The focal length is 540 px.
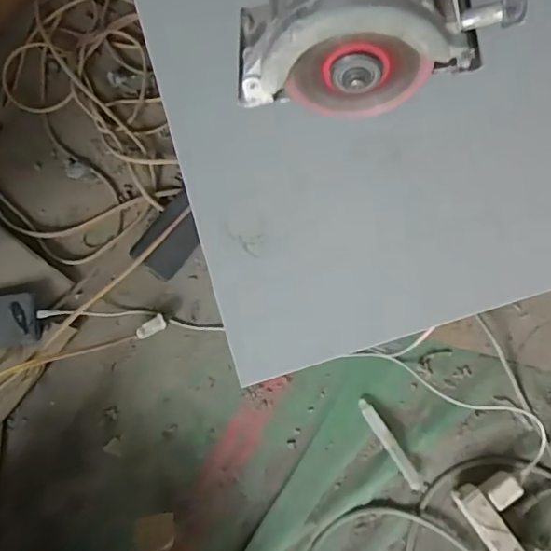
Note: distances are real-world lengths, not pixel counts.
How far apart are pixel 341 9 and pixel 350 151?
18.9 cm

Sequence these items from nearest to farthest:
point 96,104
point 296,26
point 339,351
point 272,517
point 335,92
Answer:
1. point 296,26
2. point 335,92
3. point 339,351
4. point 272,517
5. point 96,104

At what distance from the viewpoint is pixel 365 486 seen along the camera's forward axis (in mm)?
783

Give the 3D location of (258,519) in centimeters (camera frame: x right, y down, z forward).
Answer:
(-2.2, 34.1, 77.7)

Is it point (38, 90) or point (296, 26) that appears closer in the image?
point (296, 26)

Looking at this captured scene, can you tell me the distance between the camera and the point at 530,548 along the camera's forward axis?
751mm

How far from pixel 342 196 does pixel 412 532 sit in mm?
537

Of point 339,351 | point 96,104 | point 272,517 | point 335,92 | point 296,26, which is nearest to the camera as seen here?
point 296,26

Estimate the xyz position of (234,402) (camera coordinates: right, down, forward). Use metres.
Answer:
(-0.060, 0.187, 0.818)

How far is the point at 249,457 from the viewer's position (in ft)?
2.623

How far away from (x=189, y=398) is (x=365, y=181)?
48.0 centimetres

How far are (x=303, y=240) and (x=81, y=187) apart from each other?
0.543 meters

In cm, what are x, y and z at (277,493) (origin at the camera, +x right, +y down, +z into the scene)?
(0.4, 30.8, 78.2)

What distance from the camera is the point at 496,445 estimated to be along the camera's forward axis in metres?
0.805

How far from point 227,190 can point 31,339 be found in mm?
475

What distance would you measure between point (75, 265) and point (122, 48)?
39.1cm

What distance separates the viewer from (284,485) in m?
0.785

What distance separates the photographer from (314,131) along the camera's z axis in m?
0.482

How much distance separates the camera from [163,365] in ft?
2.700

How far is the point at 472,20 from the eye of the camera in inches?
12.90

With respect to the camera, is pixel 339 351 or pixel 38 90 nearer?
pixel 339 351

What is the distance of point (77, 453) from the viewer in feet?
2.653

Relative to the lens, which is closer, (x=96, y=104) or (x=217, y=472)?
(x=217, y=472)
